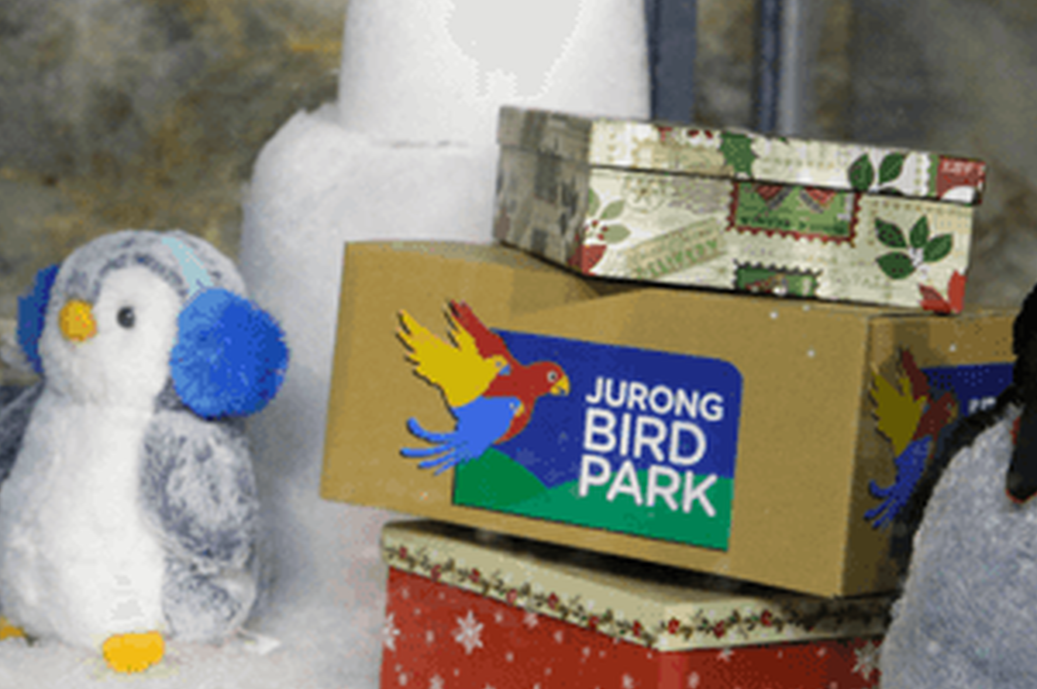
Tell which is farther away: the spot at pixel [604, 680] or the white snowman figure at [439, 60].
white snowman figure at [439, 60]

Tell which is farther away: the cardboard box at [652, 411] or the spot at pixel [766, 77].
spot at pixel [766, 77]

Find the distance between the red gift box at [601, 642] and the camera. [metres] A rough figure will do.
1.84

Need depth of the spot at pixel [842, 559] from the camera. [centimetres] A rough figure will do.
180

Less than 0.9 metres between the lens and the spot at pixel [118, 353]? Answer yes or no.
No

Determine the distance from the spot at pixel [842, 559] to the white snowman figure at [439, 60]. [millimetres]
535

